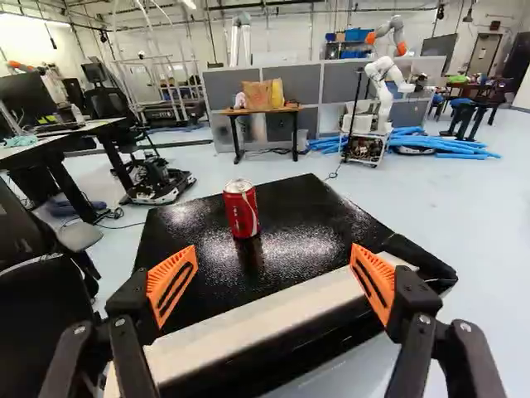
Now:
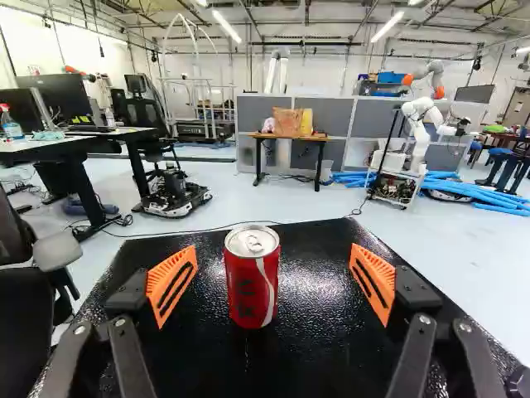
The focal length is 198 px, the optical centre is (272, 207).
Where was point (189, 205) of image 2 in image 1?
[175, 190]
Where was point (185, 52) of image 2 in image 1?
[136, 27]
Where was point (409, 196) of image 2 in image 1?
[378, 154]
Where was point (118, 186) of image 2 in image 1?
[99, 182]
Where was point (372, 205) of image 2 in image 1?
[346, 167]
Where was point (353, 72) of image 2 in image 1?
[320, 32]
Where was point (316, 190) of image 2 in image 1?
[295, 160]
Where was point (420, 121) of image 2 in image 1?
[382, 81]
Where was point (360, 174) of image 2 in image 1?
[334, 139]
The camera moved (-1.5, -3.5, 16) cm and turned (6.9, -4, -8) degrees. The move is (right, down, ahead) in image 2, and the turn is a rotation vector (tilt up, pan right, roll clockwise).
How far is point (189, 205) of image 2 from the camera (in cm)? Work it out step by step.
Same point in image 1: (175, 190)
Lens distortion: small
Corrected for the turn = (175, 190) rotated by (-6.9, 4, 8) degrees = (194, 202)
Disparity in x = 194 - 189 = 5 px, too small to triangulate
Depth by eye ≈ 201.4 cm
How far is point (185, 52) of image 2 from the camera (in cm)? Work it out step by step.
Same point in image 1: (136, 27)
Lens distortion: too large to triangulate
Depth by eye ≈ 643.5 cm
